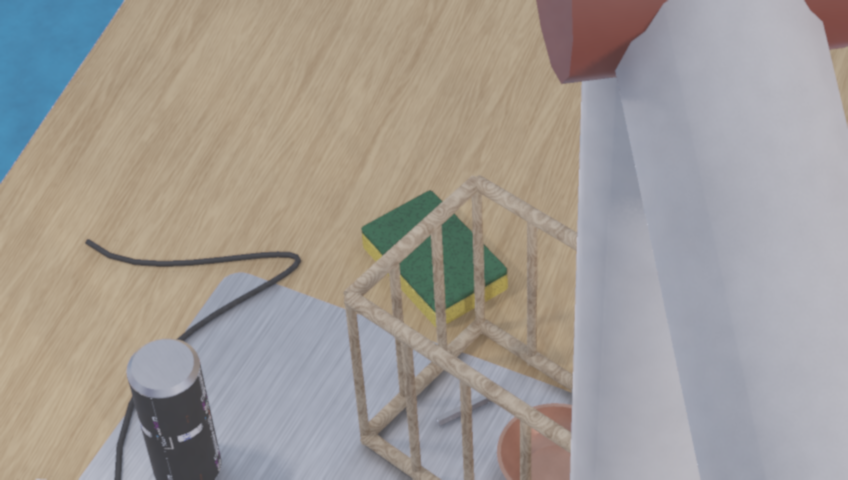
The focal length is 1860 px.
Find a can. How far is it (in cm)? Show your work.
Pixel: (174, 411)
Endpoints: (139, 419), (209, 404)
Apparent size = sqrt((209 - 139)**2 + (419 - 404)**2) = 72 px
Real size ~ 5.1 cm
Depth = focal length * real size / apparent size = 1860 * 5.1 / 72 = 131.8 cm
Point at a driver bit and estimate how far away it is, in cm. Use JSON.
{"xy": [456, 411], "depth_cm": 145.1}
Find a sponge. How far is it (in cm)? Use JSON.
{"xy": [421, 261], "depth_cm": 152.8}
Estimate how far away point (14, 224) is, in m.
1.609
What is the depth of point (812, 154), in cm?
63.5
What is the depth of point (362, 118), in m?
1.675
